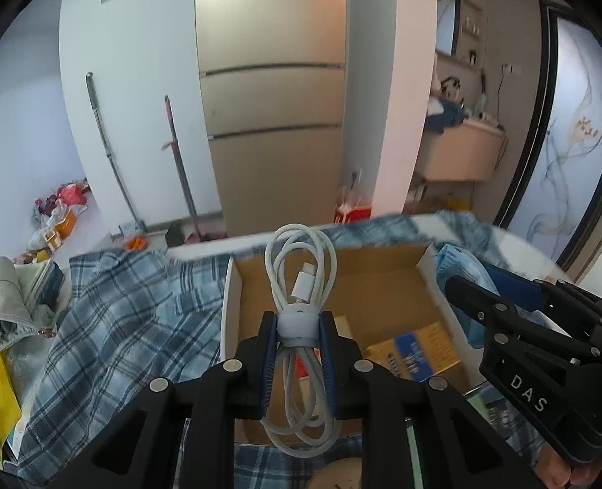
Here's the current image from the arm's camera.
Operator: Is the spot at [435, 132] farther from the camera than the spot at [427, 90], or is it the other way around? Use a full sentence.
Robot: When the spot at [435, 132] and the spot at [427, 90] are compared by camera distance, the farther is the spot at [435, 132].
Operator: Not the pixel distance, the real one: how far is the spot at [411, 394] from the spot at [427, 90]? Use a full sentence.
Robot: The distance of the spot at [411, 394] from the spot at [427, 90] is about 128.7 centimetres.
Operator: Please determine how far apart the spot at [435, 132] and the spot at [415, 74] are. Use a full sentence.
Robot: The 3D distance between the spot at [435, 132] and the spot at [415, 74] comes to 35.8 centimetres.
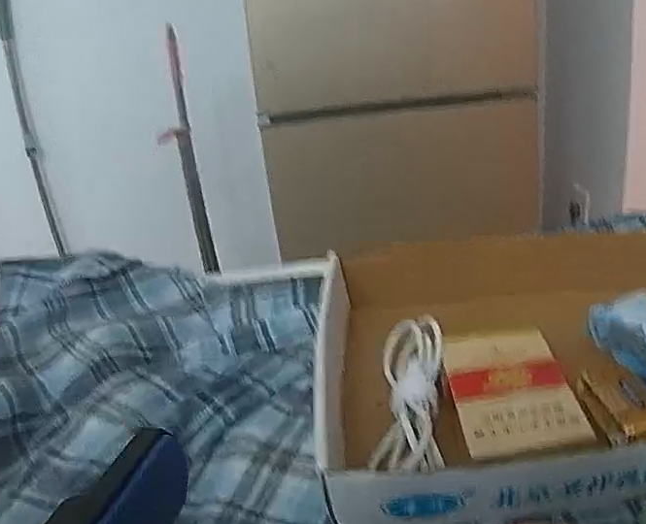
Operator: Is the spot at [31, 485] farther from the camera than the spot at [131, 32], or is it the other way around? Use a full sentence.
Robot: When the spot at [31, 485] and the spot at [131, 32] are compared by camera distance, the farther is the spot at [131, 32].
Operator: Not the pixel distance, the real one: how far is the spot at [31, 485] from the spot at [141, 193]? Use a full sentence.
Robot: The distance of the spot at [31, 485] from the spot at [141, 193] is about 144.3 centimetres.
Operator: Please determine how far apart the spot at [305, 231] and the spot at [377, 346] are. Use a full sentence.
Robot: The 3D distance between the spot at [305, 231] and the spot at [377, 346] comes to 80.1 centimetres.
